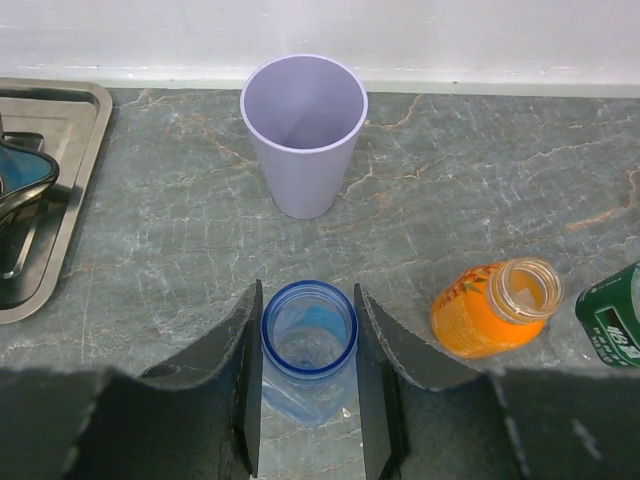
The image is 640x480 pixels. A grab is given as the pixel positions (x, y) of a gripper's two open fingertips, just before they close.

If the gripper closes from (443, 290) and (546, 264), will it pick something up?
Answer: Yes

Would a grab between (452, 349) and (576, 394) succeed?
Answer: No

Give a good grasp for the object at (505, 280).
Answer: [[449, 282], [568, 316]]

